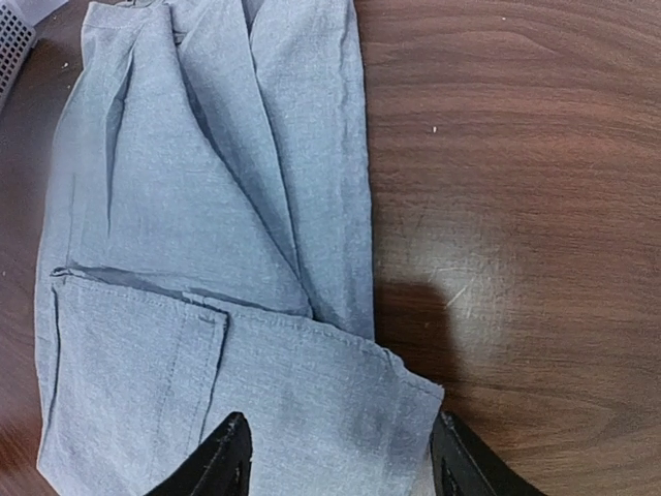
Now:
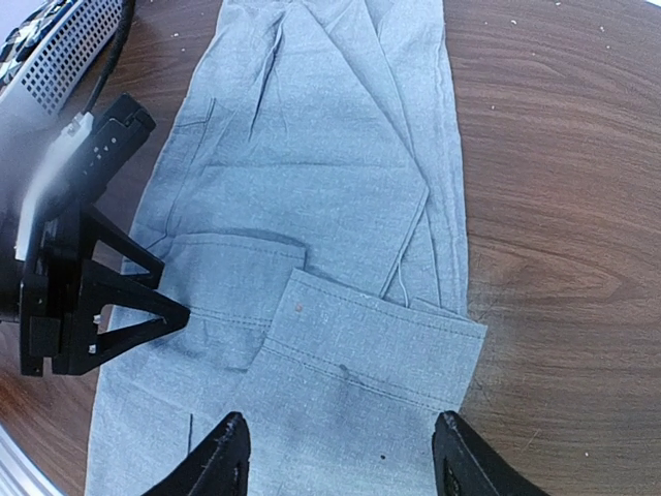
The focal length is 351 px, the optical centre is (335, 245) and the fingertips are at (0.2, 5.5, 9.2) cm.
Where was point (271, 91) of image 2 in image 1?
[120, 161]
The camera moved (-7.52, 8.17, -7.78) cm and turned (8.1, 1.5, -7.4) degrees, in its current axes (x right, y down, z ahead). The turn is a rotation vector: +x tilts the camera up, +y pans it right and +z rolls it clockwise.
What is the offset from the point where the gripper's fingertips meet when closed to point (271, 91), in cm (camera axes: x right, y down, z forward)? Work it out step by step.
Same point in image 1: (120, 161)
Lens distortion: too large to triangulate
Depth ≈ 25.8 cm
Right of the camera ≈ -5.1 cm
Down from the camera ≈ -12.3 cm
From the fingertips = (right, down, depth) − fingertips = (-5.1, -12.3, 25.8) − (0.2, 5.5, 9.2) = (-5.3, -17.8, 16.6) cm
Between the fingers? no
